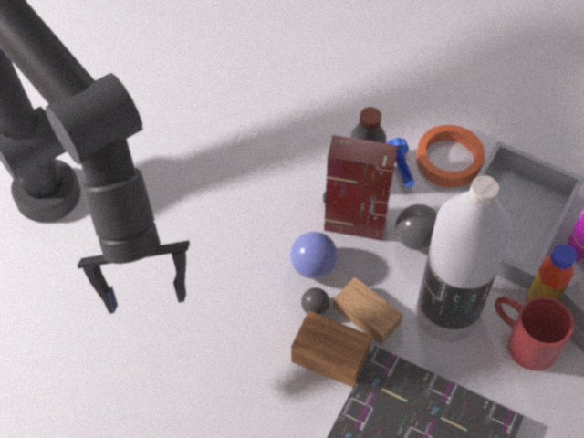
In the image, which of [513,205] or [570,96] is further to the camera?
[570,96]

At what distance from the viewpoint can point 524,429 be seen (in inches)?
47.76

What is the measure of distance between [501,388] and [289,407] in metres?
0.281

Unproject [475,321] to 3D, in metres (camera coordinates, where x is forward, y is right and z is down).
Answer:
(1.252, 0.245, 0.137)

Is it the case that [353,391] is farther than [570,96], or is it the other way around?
[570,96]

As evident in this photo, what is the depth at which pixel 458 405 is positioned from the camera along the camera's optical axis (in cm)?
120.9

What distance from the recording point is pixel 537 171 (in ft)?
4.606

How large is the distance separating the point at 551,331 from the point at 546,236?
155 millimetres

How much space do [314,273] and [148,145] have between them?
358mm

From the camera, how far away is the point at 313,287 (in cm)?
128.7

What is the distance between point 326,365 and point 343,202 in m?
0.229

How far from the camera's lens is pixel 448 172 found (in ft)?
4.594

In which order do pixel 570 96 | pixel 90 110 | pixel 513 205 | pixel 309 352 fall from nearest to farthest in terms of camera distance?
pixel 90 110 < pixel 309 352 < pixel 513 205 < pixel 570 96

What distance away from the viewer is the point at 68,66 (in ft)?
3.367

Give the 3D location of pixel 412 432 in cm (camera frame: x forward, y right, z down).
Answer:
(119.0, 15.3, 27.1)

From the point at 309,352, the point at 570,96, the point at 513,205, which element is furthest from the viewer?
the point at 570,96

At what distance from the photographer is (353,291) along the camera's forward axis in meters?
1.289

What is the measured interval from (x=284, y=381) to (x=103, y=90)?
46.6 cm

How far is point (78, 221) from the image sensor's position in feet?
4.545

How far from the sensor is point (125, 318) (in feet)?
4.265

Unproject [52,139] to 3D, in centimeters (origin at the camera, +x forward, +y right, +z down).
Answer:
(127.6, -32.5, -10.8)

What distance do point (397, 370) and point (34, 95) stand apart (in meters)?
0.736
